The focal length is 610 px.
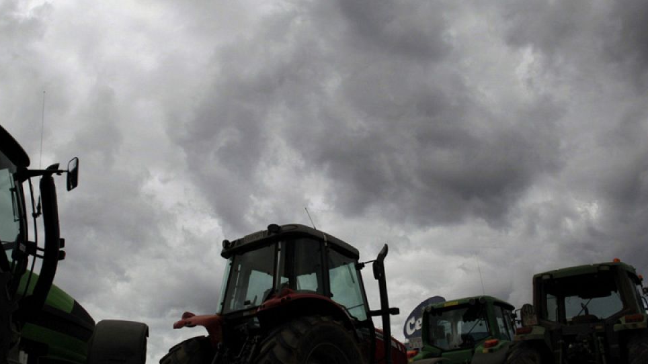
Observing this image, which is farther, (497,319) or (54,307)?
(497,319)

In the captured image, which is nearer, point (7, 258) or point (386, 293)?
point (7, 258)

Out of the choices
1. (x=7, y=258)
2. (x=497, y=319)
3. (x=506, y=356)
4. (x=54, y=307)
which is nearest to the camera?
(x=7, y=258)

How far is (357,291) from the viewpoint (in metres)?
7.13

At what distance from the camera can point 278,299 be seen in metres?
5.57

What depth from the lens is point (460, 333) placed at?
33.9 ft

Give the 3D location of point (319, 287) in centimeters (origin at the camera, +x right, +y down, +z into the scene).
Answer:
(-5, 115, 652)

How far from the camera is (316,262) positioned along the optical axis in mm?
6642

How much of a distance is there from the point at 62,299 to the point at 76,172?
1258mm

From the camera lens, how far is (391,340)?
278 inches

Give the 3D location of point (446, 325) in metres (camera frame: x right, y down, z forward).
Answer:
(2.12, 2.50, 10.54)

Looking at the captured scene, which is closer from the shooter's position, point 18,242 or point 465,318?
point 18,242

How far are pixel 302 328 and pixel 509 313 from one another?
6632mm

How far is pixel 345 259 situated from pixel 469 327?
164 inches

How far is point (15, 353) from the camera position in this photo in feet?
13.7

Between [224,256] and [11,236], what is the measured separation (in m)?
2.75

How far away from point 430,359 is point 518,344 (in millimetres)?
1071

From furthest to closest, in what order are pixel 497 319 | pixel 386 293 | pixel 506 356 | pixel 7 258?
pixel 497 319, pixel 506 356, pixel 386 293, pixel 7 258

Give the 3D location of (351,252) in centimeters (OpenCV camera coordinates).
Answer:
(33, 86, 726)

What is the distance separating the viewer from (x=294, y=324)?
5.41 m

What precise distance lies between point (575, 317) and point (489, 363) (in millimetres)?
1238

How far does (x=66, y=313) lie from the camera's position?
5234 mm

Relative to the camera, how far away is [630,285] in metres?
7.76
